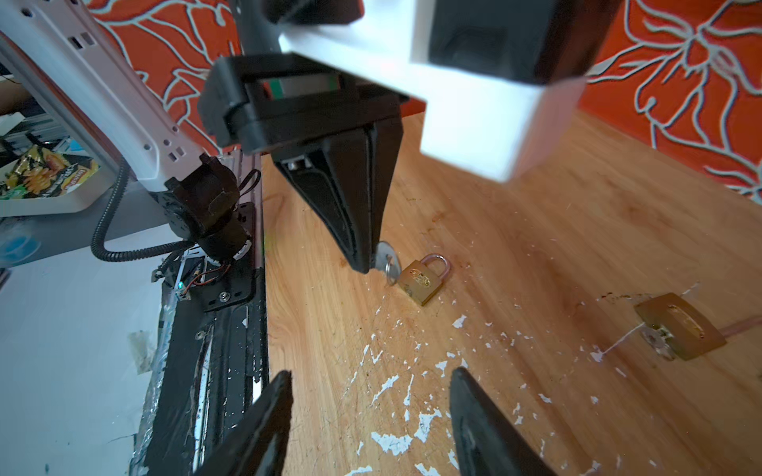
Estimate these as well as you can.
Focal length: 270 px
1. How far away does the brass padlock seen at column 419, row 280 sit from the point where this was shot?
Approximately 13.6 inches.
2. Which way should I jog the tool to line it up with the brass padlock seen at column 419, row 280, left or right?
I'd say right.
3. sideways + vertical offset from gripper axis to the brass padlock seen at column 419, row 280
Go 2.6 inches to the right and 4.9 inches down.
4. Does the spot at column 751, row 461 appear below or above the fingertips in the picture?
In the picture, the spot at column 751, row 461 is below the fingertips.
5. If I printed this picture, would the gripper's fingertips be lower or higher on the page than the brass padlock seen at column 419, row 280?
In the picture, the gripper's fingertips appear lower than the brass padlock seen at column 419, row 280.
